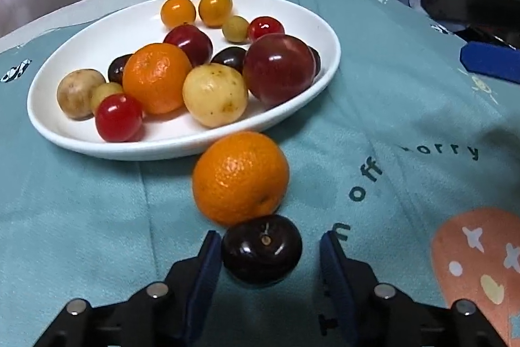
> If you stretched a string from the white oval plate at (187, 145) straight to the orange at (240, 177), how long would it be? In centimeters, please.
3.1
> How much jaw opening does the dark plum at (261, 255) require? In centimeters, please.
3.2
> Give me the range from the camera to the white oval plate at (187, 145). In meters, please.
0.122
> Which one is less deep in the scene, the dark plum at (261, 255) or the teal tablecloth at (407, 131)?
dark plum
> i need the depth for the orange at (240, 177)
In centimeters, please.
10.9
